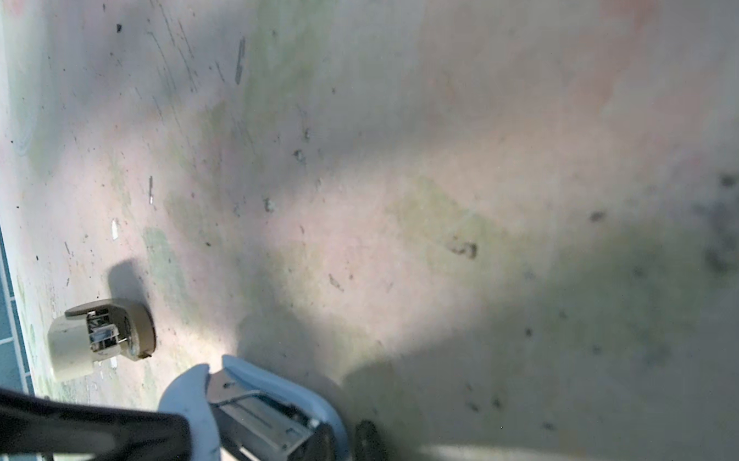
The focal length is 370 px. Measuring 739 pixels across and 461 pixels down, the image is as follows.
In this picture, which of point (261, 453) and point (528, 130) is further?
point (261, 453)

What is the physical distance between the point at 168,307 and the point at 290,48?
0.130m

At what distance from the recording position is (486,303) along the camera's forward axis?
0.073 metres

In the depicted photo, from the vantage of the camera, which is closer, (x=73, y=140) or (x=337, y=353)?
(x=337, y=353)

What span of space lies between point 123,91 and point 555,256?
0.190 metres

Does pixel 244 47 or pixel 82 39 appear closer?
pixel 244 47

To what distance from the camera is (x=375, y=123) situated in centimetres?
8.2

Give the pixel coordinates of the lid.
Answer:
(183,454)

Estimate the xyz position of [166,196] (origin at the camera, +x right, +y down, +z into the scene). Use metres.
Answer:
(-0.087, -0.014, 0.152)

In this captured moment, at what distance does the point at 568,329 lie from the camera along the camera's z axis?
2.55 inches

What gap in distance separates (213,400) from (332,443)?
4.2 cm

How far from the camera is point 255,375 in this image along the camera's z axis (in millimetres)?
111

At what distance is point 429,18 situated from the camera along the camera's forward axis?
7.1 centimetres

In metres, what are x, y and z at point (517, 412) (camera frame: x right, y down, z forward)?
(0.027, 0.032, 0.072)

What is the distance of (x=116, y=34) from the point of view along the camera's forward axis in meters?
0.161

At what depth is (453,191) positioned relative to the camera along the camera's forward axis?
0.074 meters

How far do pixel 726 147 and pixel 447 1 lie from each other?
0.151 ft

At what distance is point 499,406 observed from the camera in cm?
7.4
